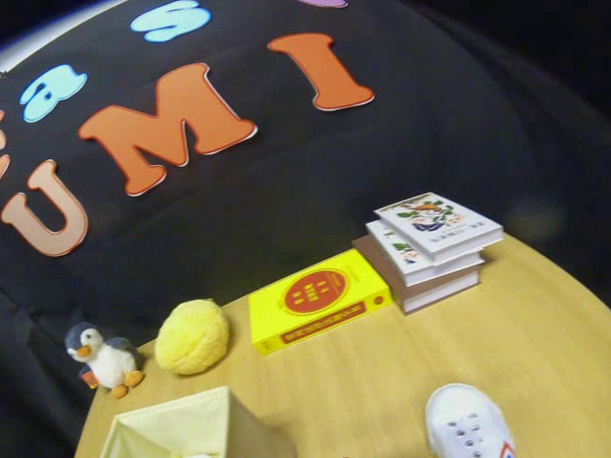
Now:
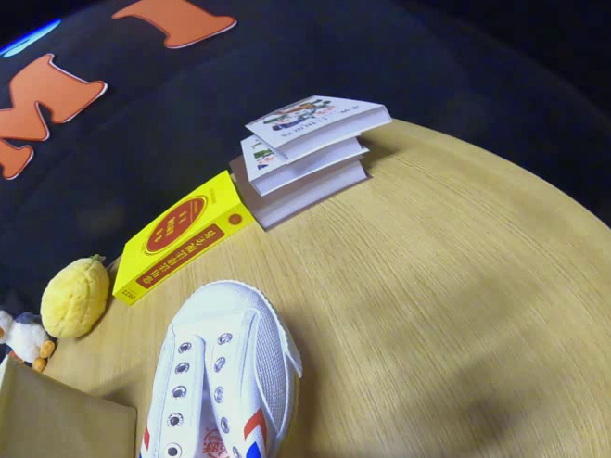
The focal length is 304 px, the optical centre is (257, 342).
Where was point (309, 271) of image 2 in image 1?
[449, 353]
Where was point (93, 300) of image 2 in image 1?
[220, 343]
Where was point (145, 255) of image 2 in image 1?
[286, 313]
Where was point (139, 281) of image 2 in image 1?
[282, 336]
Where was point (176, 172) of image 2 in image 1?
[300, 236]
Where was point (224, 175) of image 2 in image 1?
[355, 254]
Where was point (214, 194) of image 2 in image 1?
[353, 272]
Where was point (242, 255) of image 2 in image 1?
[388, 332]
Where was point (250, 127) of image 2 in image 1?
[381, 213]
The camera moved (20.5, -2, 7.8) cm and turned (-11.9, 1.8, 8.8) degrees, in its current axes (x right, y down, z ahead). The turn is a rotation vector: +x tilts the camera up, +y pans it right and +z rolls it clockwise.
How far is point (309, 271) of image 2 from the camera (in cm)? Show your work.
Same point in image 1: (449, 353)
Lens distortion: too large to triangulate
Estimated depth ≈ 29.6 cm
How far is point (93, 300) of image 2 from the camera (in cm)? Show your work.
Same point in image 1: (220, 343)
Lens distortion: too large to triangulate
Estimated depth ≈ 50.7 cm
